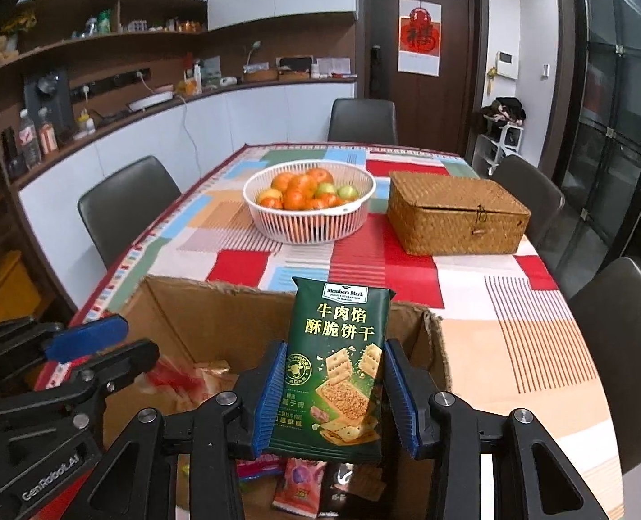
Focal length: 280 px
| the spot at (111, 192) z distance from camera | 65.7 centimeters |
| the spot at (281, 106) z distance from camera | 166.4 centimeters |
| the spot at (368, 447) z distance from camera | 9.1 centimeters |
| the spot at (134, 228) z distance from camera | 72.3 centimeters |
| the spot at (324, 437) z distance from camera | 9.4 centimeters |
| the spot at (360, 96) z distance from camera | 175.7 centimeters |
